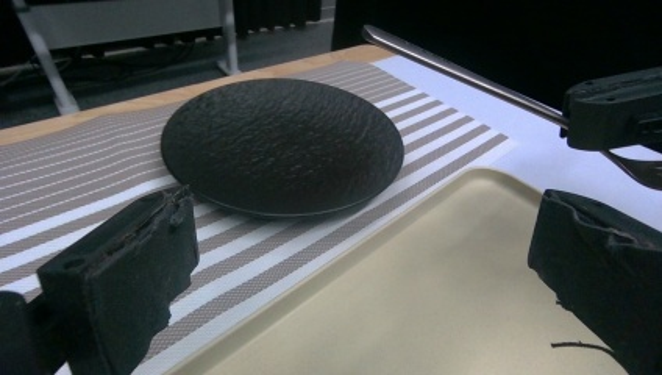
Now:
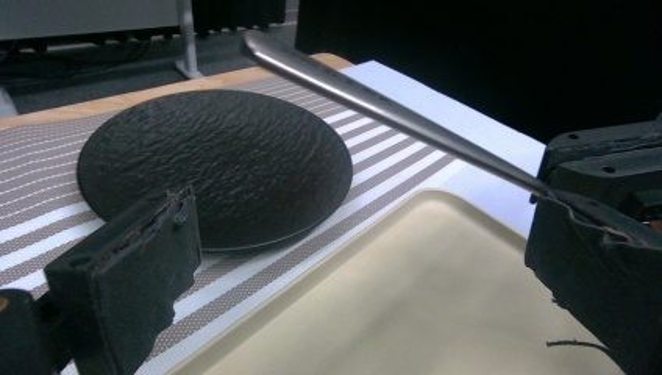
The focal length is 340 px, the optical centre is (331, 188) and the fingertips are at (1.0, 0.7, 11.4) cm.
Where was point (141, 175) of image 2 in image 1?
[212, 154]
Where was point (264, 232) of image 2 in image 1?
[326, 202]
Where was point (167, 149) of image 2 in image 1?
[233, 131]
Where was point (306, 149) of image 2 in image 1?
[358, 131]
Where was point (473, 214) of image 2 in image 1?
[524, 192]
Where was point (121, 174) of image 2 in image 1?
[196, 152]
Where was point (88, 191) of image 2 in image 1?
[172, 166]
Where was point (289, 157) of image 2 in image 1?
[342, 138]
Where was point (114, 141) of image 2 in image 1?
[188, 124]
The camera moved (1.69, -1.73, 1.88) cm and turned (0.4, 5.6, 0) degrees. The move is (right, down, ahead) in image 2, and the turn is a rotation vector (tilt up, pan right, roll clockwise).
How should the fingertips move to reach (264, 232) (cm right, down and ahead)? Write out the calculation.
Same point in image 1: (326, 202)
Lens distortion: small
With the camera's turn undone = (326, 202) rotated by (-0.4, -5.6, 0) degrees = (293, 204)
Disparity in x = 293 − 264 = 29 px
Pixels from centre = 293 − 331 = -38 px
Depth = (focal length × move right − pixels from centre × move ahead) ÷ disparity = (340 × 1.69 − (-38) × 1.88) ÷ 29 = (574.6 − (-71.44)) ÷ 29 = 646.04 ÷ 29 = 22.3 cm
Right of the camera = (x − centre x) × depth ÷ focal length = (264 − 331) × 22.3 ÷ 340 = -4.4 cm
Down from the camera = (y − centre y) × depth ÷ focal length = (232 − 188) × 22.3 ÷ 340 = 2.9 cm
From the fingertips = (right, down, depth) − fingertips = (-4.4, 2.9, 22.3) − (1.0, 0.7, 11.4) = (-5.4, 2.2, 10.9) cm
Would closing now pinch that exact spot? no
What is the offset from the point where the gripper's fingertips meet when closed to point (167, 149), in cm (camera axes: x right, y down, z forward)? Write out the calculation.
Same point in image 1: (233, 131)
Lens distortion: small
With the camera's turn undone = (233, 131) rotated by (-0.4, -5.6, 0) degrees = (196, 132)
Disparity in x = 196 − 167 = 29 px
Pixels from centre = 196 − 331 = -135 px
Depth = (focal length × move right − pixels from centre × move ahead) ÷ disparity = (340 × 1.69 − (-135) × 1.88) ÷ 29 = (574.6 − (-253.8)) ÷ 29 = 828.4 ÷ 29 = 28.6 cm
Right of the camera = (x − centre x) × depth ÷ focal length = (167 − 331) × 28.6 ÷ 340 = -13.8 cm
Down from the camera = (y − centre y) × depth ÷ focal length = (149 − 188) × 28.6 ÷ 340 = -3.3 cm
From the fingertips = (right, down, depth) − fingertips = (-13.8, -3.3, 28.6) − (1.0, 0.7, 11.4) = (-14.8, -4.0, 17.2) cm
Would closing now pinch that exact spot? no
